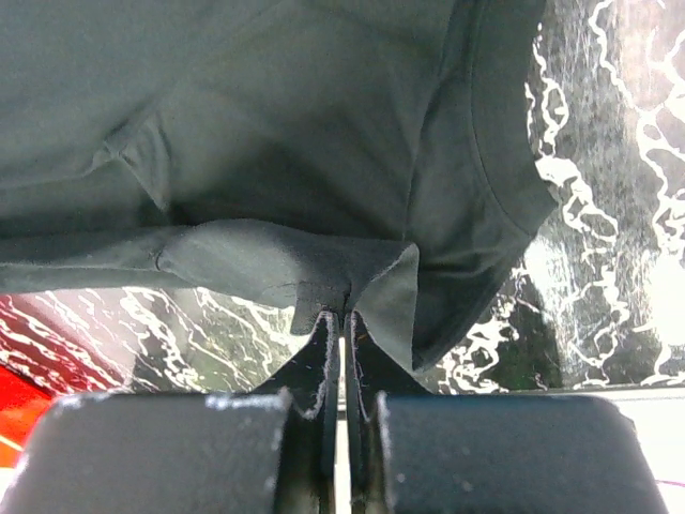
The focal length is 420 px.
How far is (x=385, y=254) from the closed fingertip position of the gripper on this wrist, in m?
0.104

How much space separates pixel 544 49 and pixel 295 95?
5.09 inches

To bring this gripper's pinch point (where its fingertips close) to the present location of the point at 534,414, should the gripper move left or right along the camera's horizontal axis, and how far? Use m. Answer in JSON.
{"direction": "right", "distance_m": 0.016}

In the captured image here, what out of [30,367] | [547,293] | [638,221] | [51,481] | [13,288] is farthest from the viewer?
[30,367]

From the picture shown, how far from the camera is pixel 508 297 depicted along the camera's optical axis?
31.3 centimetres

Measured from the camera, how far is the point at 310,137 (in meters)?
0.252

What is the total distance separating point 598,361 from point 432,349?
13.8 cm

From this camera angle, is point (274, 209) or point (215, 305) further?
point (215, 305)

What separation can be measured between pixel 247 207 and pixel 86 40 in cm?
13.1

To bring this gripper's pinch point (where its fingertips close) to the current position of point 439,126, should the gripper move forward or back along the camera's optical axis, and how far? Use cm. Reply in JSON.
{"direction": "forward", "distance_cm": 8.5}

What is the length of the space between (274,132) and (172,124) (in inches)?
2.68

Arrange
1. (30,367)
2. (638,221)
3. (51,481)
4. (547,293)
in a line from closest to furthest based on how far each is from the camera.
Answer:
(51,481) → (638,221) → (547,293) → (30,367)

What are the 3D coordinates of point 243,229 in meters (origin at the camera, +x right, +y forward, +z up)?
(-0.068, 0.276, 0.021)

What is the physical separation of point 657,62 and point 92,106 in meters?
0.315

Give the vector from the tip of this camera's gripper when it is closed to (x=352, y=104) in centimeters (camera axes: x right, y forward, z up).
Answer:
(0.5, 8.6, 10.8)

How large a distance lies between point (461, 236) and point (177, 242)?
0.200m

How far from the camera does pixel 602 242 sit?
265 mm

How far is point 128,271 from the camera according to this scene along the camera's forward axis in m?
0.345

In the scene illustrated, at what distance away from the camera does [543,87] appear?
20.9 cm

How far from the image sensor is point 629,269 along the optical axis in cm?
27.5

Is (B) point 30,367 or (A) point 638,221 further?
(B) point 30,367

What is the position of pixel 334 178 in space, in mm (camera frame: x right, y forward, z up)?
(-8, 267, 53)

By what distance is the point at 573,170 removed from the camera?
9.29 inches

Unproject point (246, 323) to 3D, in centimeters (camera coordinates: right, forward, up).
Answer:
(-9.5, 39.9, -5.9)

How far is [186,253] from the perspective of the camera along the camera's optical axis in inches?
11.98

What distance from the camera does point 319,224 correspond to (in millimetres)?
287

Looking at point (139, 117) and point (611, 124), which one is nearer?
point (611, 124)
